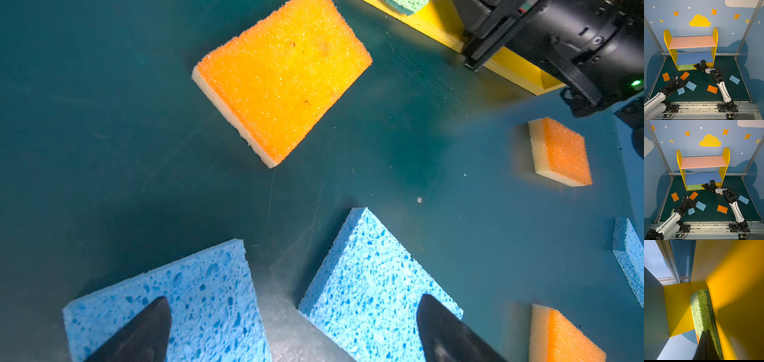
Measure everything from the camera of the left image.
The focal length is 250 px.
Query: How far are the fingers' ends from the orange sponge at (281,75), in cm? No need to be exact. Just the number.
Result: 11
